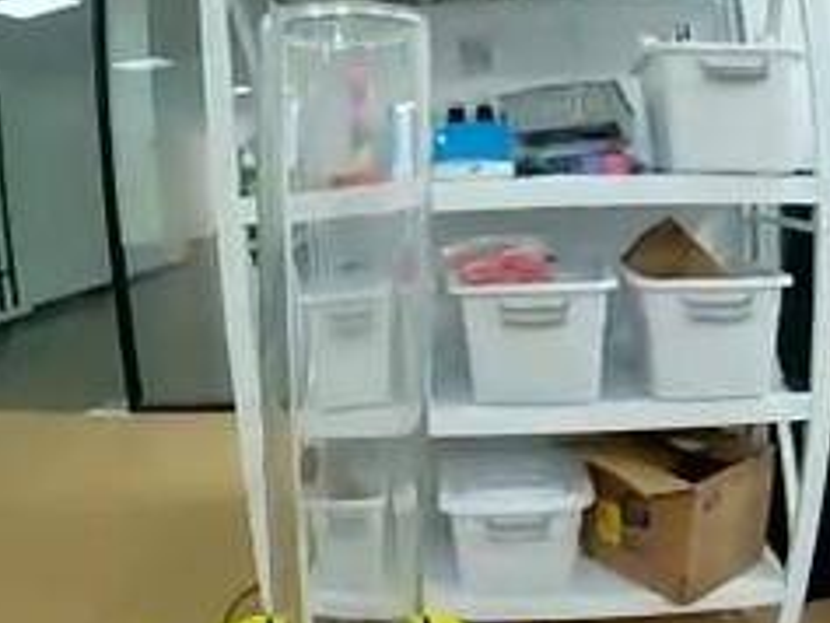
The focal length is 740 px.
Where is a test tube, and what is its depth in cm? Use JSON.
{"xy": [344, 281], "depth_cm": 9.3}
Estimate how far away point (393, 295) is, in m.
0.095
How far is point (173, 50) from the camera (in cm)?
313.2
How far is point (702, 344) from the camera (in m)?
1.244
